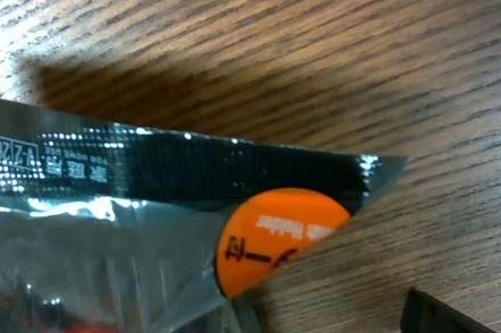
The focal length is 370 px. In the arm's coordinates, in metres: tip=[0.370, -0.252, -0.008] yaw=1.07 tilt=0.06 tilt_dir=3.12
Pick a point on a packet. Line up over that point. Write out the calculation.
Packet: pixel (117, 224)
Going straight down, the gripper lands at: (215, 312)
Gap right in the image ≈ -0.014 m
Gap up in the image ≈ 0.039 m
Image right, in the arm's axes = (cos(yaw), sin(yaw)) = (cos(1.07), sin(1.07)) = (0.480, 0.877)
Image up, in the arm's axes = (-sin(yaw), cos(yaw)) = (-0.877, 0.480)
Move = gap right · image right + gap up · image up = -0.014 · (0.480, 0.877) + 0.039 · (-0.877, 0.480) = (-0.041, 0.006) m
Target = tip + move = (0.370, -0.252) + (-0.041, 0.006) = (0.329, -0.246) m
Distance to move = √((-0.041)² + 0.006²) = 0.041 m
Lined up to begin with (within 0.02 m)? 0.041 ≥ 0.02, so no
